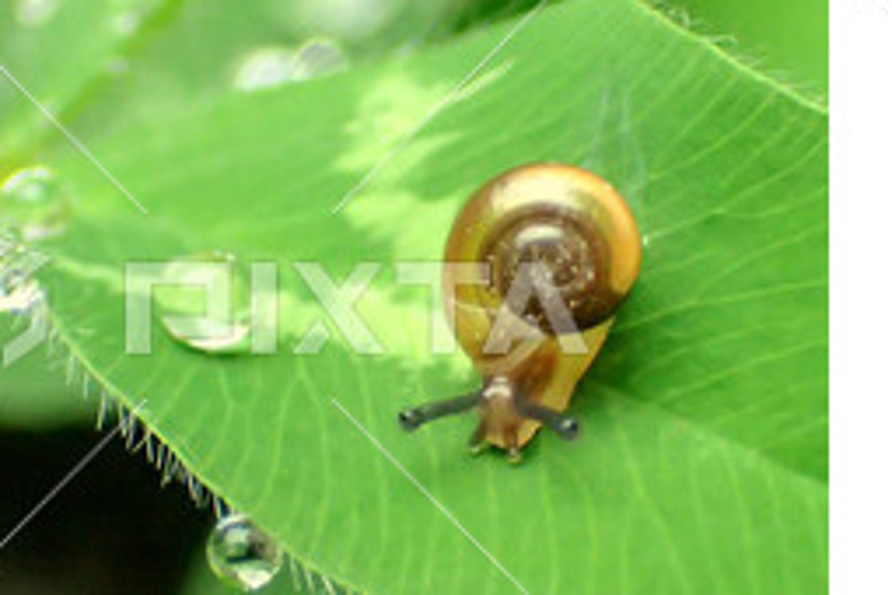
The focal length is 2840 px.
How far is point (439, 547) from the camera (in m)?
0.069
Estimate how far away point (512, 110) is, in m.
0.076
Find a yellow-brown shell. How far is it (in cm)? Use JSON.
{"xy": [536, 288], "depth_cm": 7.1}
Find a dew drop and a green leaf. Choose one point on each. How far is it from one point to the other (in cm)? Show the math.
Dew drop: pixel (204, 302), depth ≈ 7.7 cm
Green leaf: pixel (648, 404), depth ≈ 7.1 cm
Offset across the image ≈ 1.2 cm
Depth offset = 7.7 - 7.1 = 0.6 cm
Distance = √(offset across the image² + depth offset²) = √(1.2² + 0.6²) = 1.3 cm
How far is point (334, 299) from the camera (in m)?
0.076
